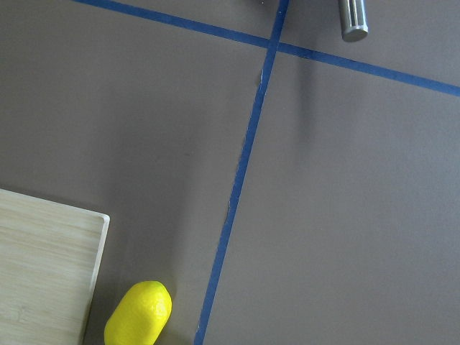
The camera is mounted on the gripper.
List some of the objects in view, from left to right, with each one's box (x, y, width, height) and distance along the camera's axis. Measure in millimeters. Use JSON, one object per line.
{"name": "light wooden board", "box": [0, 189, 109, 156], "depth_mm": 367}
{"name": "yellow toy fruit", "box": [104, 281, 68, 64], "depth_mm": 332}
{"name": "silver metal cylinder", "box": [339, 0, 30, 42], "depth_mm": 253}

